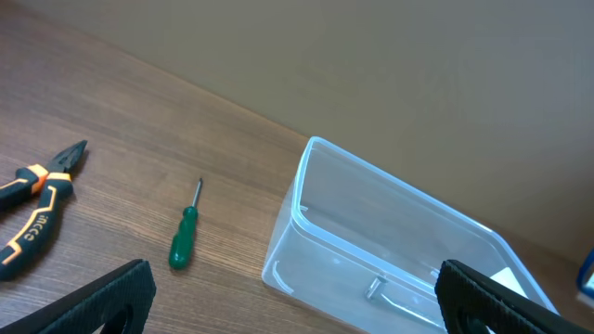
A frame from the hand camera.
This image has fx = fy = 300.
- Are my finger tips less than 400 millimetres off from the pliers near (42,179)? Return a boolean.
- True
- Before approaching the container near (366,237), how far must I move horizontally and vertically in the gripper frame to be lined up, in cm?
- 9.9 centimetres right / 21.3 centimetres down
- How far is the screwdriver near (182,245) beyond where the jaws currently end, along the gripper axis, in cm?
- 14.1 centimetres
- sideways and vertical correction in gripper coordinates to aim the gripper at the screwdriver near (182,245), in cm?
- 10.4 centimetres left / 10.9 centimetres down
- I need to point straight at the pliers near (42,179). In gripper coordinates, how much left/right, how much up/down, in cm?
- 22.0 centimetres left / 4.9 centimetres down
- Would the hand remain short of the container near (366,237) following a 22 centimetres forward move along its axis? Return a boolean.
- True
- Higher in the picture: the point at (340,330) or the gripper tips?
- The gripper tips
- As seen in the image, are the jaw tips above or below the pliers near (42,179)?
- Below
